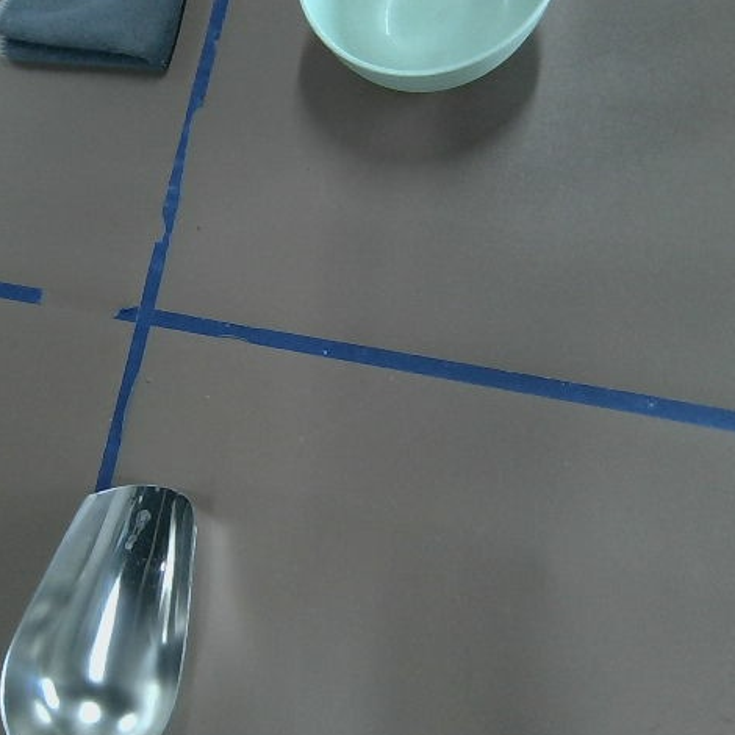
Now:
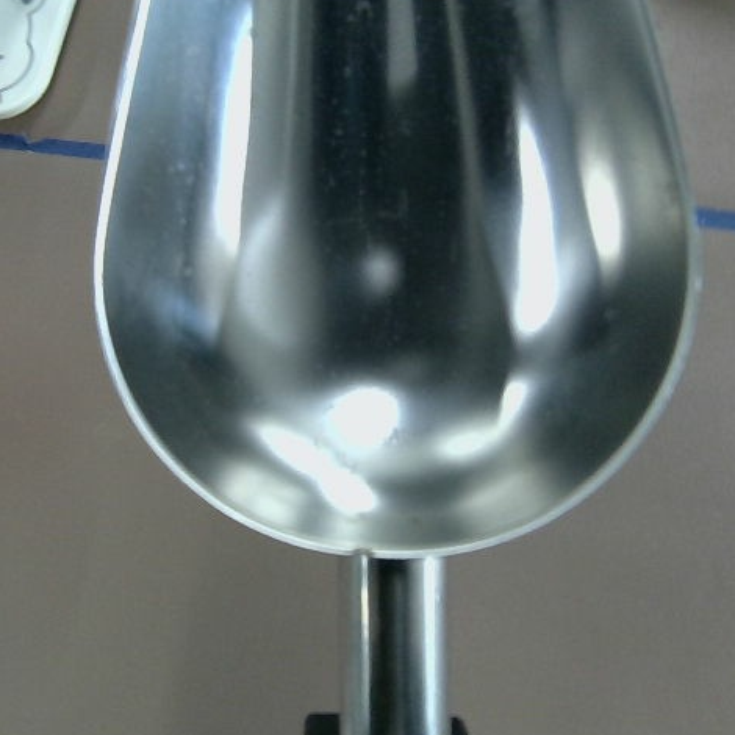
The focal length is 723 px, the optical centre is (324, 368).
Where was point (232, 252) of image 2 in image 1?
out of view
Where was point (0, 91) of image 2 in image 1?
out of view
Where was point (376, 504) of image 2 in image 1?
out of view
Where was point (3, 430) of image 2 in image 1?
out of view
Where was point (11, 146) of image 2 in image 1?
out of view
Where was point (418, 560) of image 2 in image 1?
out of view
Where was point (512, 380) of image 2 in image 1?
out of view
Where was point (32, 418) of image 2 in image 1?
out of view
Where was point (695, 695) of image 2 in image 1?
out of view
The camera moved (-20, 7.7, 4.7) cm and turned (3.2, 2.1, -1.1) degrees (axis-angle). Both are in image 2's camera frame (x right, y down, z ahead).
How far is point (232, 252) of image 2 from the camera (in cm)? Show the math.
In image 1: out of view, so can't triangulate
Depth: about 15.7 cm
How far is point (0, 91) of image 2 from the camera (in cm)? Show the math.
In image 1: out of view, so can't triangulate
Depth: about 44.9 cm
